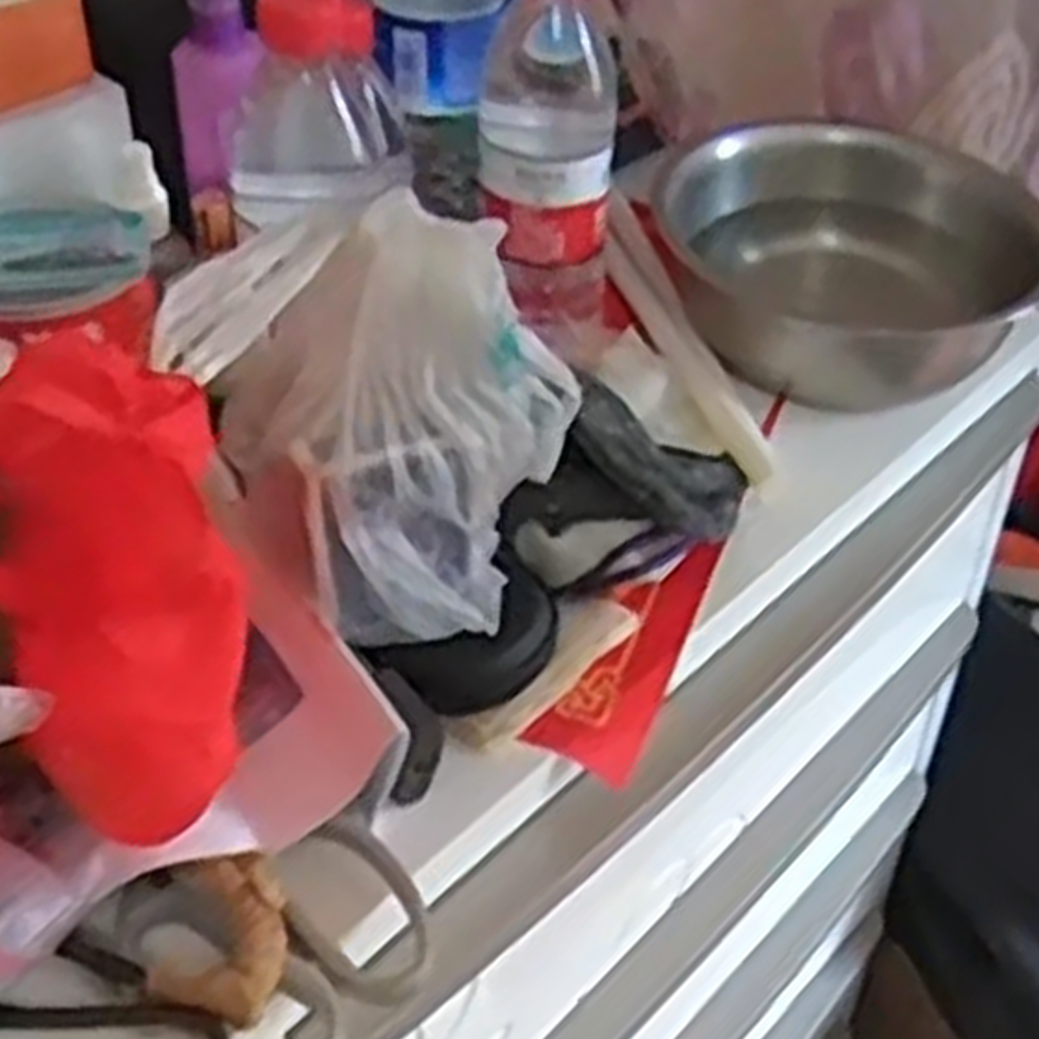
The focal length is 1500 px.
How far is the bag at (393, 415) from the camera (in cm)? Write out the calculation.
Edges: (237, 247), (500, 626)
Real span ~ 16.1 cm
Apparent span = sqrt((500 - 237)**2 + (626 - 247)**2) = 461 px
Distance = focal length * real span / apparent span = 1500 * 16.1 / 461 = 52.4 cm
